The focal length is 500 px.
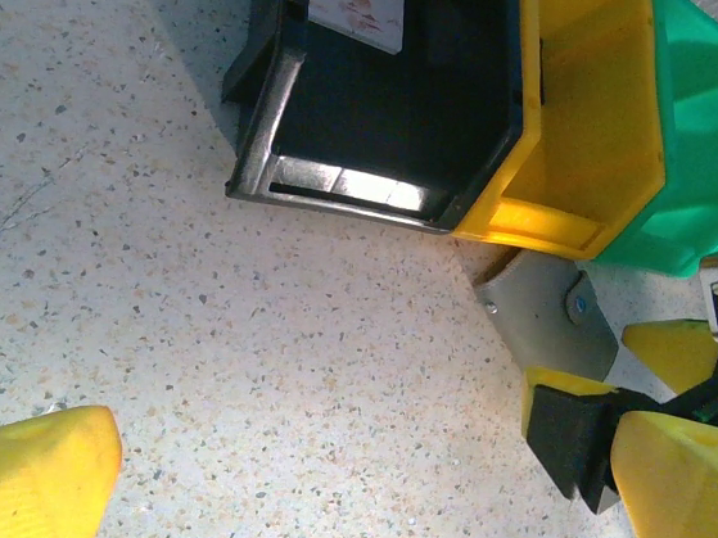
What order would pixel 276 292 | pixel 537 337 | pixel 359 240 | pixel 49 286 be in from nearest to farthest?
pixel 49 286 < pixel 276 292 < pixel 359 240 < pixel 537 337

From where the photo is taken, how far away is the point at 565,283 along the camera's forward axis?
1.094 ft

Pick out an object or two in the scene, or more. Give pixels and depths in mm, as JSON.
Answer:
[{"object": "table", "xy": [203, 331], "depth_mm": 222}]

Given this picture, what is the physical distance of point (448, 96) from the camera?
0.261 m

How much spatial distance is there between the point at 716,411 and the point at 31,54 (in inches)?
12.70

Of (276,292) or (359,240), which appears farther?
(359,240)

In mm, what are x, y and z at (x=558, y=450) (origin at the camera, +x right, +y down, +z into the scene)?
(99, 90, 249)

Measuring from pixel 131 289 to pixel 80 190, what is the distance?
4.5 centimetres

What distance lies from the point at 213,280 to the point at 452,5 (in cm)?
19.4

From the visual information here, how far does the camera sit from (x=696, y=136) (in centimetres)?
38.1

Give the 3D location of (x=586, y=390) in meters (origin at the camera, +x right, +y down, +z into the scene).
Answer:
(0.110, 0.059, 0.243)

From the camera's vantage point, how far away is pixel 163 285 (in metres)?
0.215

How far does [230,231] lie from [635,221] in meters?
0.241

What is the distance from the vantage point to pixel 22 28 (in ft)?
0.640

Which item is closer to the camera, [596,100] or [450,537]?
[450,537]

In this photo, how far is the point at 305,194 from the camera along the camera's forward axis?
8.65 inches

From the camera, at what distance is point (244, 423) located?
228 millimetres

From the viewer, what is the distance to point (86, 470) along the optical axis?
85 mm
